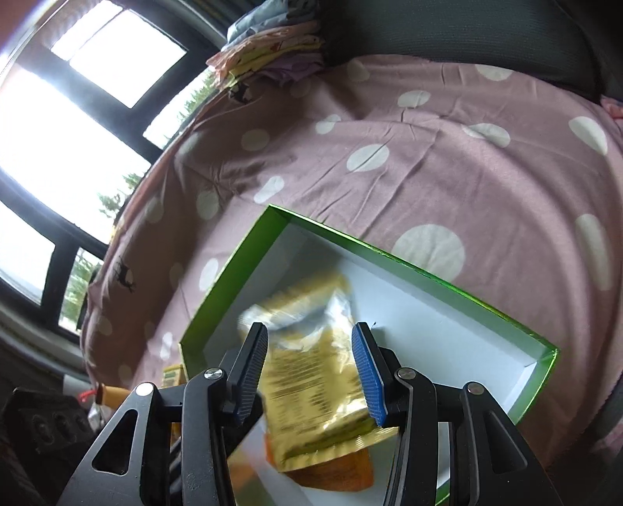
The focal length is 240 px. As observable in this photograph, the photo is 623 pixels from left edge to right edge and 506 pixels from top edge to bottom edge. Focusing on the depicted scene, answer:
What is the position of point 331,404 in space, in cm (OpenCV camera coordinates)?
(1.3, 7.8, 12.0)

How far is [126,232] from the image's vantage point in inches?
20.58

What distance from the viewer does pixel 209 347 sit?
0.270 m

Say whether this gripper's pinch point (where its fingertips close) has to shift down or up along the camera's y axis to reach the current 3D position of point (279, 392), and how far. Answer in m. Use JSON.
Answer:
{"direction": "down", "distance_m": 0.043}

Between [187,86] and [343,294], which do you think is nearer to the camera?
[343,294]

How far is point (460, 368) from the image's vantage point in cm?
13.0

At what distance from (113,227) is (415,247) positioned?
1406 millimetres

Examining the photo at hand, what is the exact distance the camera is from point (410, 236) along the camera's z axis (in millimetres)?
212

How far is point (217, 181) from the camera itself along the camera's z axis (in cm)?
48.7

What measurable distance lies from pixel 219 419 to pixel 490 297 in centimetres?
18.1

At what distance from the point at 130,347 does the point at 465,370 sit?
782 millimetres

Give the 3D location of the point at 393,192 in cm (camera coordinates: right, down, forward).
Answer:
(9.3, -8.2, 24.8)

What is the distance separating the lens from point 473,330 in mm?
135

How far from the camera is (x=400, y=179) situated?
0.831ft

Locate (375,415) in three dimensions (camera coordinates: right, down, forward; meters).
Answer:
(0.023, 0.052, 0.070)

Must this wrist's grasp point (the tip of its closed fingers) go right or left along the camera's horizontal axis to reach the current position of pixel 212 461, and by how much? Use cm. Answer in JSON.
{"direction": "left", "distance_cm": 2.4}

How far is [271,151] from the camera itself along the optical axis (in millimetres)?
468

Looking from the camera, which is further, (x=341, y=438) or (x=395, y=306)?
(x=395, y=306)

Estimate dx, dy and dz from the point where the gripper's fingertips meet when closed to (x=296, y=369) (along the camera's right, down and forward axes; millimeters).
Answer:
(-10, 29, 13)

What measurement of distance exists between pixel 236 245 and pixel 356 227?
0.223 metres

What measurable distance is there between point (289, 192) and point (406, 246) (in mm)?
230

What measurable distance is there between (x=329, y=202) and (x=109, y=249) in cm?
66.9

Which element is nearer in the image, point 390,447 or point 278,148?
point 390,447

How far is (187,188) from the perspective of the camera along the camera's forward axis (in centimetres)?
50.6

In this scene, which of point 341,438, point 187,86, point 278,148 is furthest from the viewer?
point 187,86

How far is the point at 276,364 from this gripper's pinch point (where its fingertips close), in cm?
4.1

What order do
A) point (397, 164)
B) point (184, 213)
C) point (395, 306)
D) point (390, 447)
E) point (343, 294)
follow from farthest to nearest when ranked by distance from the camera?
point (184, 213), point (397, 164), point (343, 294), point (395, 306), point (390, 447)
